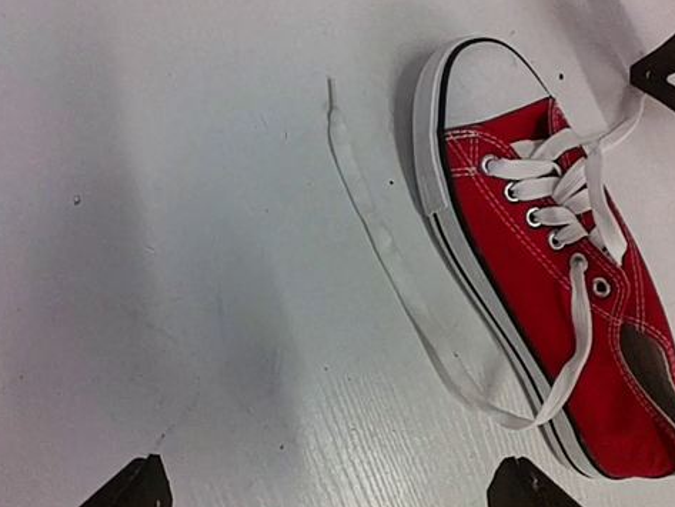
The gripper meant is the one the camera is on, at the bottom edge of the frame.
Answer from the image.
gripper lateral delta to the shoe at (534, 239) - right 9.4 cm
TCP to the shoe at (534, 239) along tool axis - 13.5 cm
